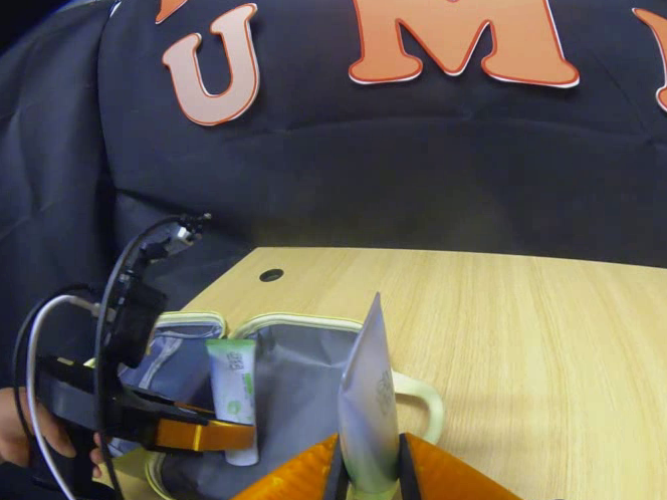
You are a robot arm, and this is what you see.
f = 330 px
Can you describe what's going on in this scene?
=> A hand-held gripper with orange fingers is holding a pale tube in the foreground, while a second gripper, held by a person's hand on the left, is at another tube over an open zippered pouch. The pouch sits on a light wood-grain table. Behind it hangs a dark cloth with large orange letters on it.
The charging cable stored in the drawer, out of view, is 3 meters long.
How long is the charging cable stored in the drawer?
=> The charging cable is 3 meters long.
Distance from the table at (576, 380) to the spot at (294, 122) in cm?
=> Approximately 66.3 cm.
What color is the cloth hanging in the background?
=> Dark navy or black
Estimate how far from the lens the table at (576, 380) is. [cm]
=> That's 30.0 cm.
depth of the spot at (304, 251)
[cm]
=> Looks like 78.7 cm.
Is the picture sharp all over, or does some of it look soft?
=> It looks somewhat soft and grainy overall, though the main objects are still easy to make out.
